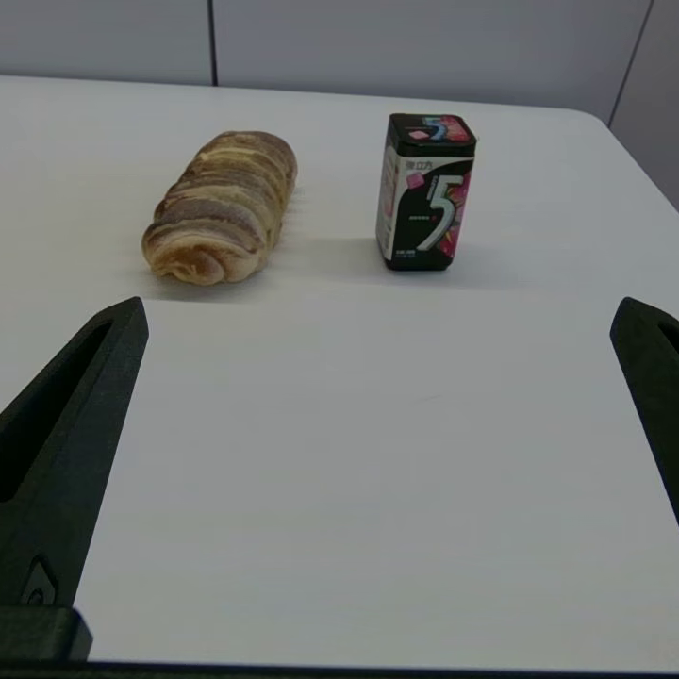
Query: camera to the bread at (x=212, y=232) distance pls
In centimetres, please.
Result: 31.3 centimetres from the camera.
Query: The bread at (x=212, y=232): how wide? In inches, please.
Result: That'd be about 2.5 inches.
